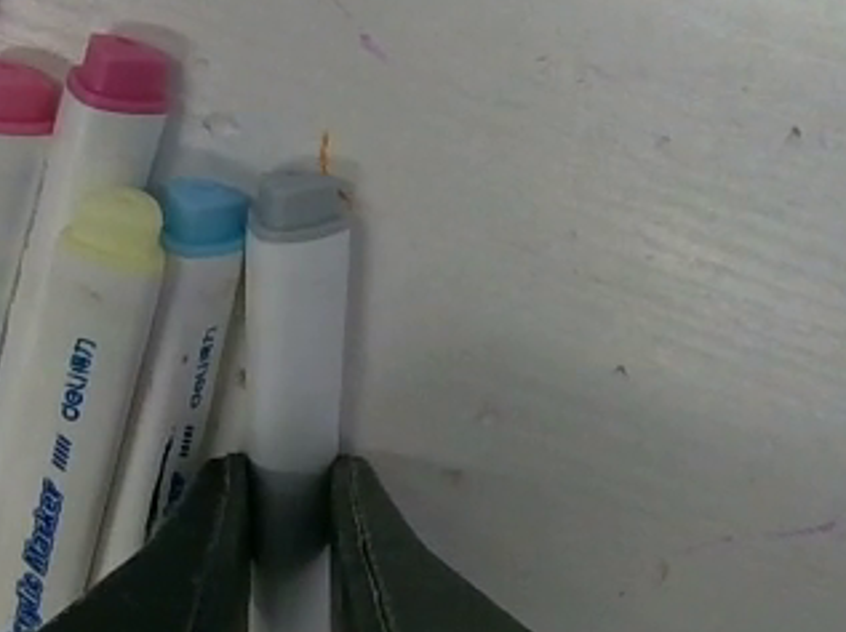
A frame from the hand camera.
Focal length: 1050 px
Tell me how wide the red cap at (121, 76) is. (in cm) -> about 1.1 cm
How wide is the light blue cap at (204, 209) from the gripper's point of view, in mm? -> about 10 mm
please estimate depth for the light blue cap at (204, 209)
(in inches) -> about 5.2 in
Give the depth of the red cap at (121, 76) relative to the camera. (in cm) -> about 12.9 cm
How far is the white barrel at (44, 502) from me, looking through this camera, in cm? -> about 14.8 cm
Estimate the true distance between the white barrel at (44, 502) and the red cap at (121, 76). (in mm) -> about 60 mm
